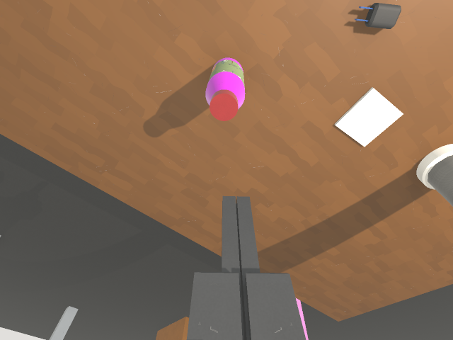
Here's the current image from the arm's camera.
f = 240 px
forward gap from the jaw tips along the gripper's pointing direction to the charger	0.232 metres
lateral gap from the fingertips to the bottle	left by 0.005 metres
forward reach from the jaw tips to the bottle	0.147 metres
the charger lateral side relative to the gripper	right
